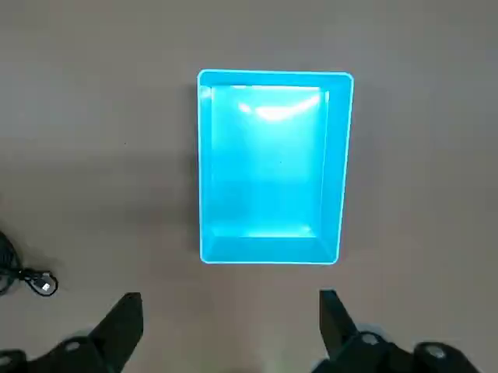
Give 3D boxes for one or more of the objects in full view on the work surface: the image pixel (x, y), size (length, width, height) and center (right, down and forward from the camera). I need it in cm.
- blue plastic tray: [273, 145]; [32.7, 24.7, 8.9]; [3.7, -2.9, 54.6] cm

